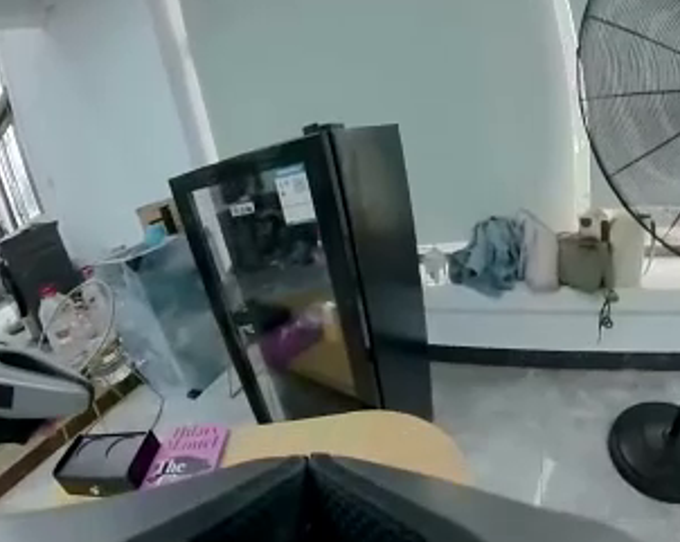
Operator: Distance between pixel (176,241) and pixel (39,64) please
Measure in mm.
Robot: 2253 millimetres or so.
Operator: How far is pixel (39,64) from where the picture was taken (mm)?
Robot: 1951 millimetres or so.
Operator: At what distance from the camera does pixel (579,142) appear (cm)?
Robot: It's about 117.6 centimetres away.
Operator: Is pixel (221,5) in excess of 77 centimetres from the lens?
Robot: yes
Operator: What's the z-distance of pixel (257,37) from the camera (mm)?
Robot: Roughly 1475 millimetres.
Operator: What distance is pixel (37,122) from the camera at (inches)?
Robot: Somewhere near 88.0 inches.
